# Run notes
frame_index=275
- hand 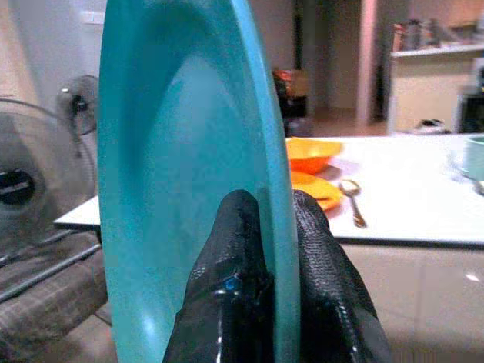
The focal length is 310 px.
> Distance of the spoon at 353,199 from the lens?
~563 mm
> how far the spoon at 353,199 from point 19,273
~883 mm
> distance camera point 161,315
~178 mm
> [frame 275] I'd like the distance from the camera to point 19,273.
~851 mm
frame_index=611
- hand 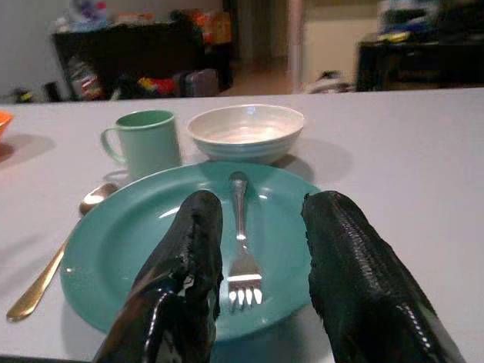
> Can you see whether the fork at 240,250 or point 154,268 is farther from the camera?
The fork at 240,250
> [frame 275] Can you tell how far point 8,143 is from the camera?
~844 mm
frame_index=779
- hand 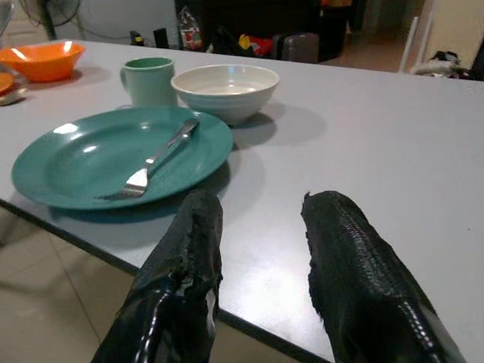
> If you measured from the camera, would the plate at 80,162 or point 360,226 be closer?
Point 360,226
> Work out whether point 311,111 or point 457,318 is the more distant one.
Point 311,111
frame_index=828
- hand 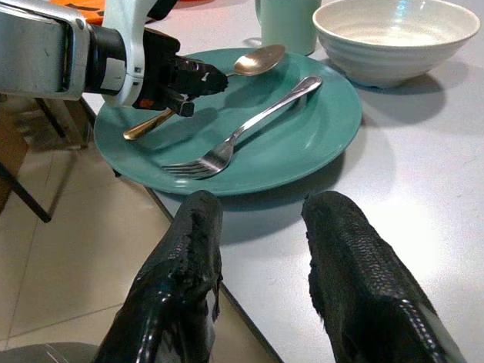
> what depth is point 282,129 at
~281 mm
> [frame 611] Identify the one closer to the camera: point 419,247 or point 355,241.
Point 355,241
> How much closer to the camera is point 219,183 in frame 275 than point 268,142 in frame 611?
226 mm
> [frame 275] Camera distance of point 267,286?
~61 mm
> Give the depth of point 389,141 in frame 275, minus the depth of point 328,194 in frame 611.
875 mm
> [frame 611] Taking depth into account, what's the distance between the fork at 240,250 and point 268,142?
~131 mm
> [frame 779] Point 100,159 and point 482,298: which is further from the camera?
Point 100,159
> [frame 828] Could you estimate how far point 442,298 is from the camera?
~173 mm
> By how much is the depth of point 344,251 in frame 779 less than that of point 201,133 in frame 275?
56 mm
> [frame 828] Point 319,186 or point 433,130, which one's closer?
Point 319,186
